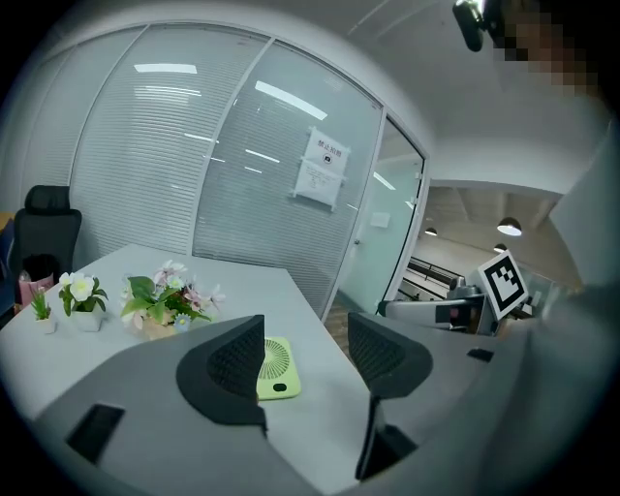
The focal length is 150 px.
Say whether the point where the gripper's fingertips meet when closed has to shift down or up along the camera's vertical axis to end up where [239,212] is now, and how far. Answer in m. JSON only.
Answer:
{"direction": "up", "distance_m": 0.245}

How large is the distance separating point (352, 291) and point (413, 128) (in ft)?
7.791

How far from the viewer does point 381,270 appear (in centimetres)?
186.3

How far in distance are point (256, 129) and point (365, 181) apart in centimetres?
89.3

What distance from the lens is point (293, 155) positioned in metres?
0.827

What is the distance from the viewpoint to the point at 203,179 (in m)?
0.647

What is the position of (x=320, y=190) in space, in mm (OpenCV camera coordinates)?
(76, -374, 949)

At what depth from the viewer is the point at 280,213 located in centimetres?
89.8

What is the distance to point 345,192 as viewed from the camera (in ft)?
3.456

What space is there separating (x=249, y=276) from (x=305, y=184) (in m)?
0.650

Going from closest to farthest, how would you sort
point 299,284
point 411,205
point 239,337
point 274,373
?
point 239,337 < point 274,373 < point 299,284 < point 411,205

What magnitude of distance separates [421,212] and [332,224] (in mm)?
1382

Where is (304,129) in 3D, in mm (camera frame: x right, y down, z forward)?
(-28, -756, 803)

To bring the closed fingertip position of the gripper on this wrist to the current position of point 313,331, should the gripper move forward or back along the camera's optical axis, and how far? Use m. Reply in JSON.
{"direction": "forward", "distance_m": 0.350}

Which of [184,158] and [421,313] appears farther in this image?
[184,158]

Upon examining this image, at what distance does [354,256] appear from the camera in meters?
2.260

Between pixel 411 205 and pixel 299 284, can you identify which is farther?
pixel 411 205

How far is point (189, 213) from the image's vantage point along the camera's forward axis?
662mm

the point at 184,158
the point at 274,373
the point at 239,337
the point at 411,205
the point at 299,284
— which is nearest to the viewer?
the point at 239,337

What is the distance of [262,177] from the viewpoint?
2.602 ft

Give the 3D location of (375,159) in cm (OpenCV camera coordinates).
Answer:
(56.9, -74.0, 108.4)

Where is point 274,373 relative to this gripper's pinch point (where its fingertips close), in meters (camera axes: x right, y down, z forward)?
(-0.081, 0.218, 0.138)

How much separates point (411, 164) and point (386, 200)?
0.616 m

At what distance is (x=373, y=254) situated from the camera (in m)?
1.994

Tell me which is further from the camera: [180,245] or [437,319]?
[180,245]

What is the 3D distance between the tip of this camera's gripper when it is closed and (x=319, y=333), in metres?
0.427

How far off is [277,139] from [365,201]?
81.1 centimetres
